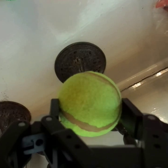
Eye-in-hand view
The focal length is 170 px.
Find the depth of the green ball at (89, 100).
14.0cm
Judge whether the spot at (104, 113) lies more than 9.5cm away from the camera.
yes
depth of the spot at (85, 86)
14.5cm
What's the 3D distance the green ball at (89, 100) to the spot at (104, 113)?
1.6cm
